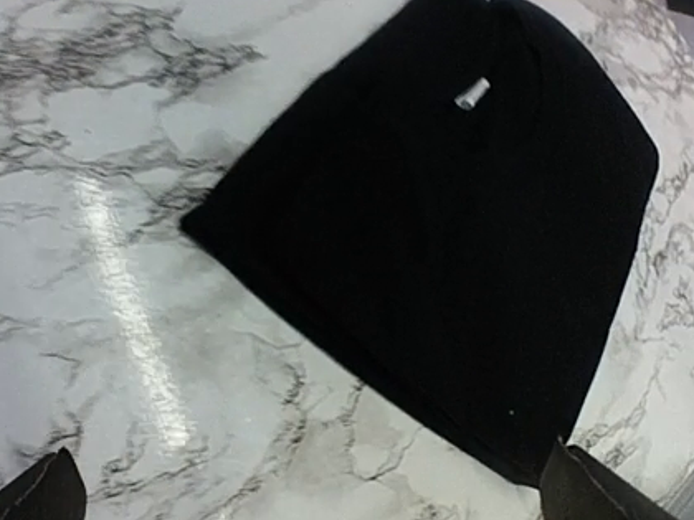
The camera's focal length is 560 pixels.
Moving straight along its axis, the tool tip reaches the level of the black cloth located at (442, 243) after 20.2 cm.
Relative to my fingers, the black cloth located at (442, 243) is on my right.
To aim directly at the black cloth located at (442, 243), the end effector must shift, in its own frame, down.
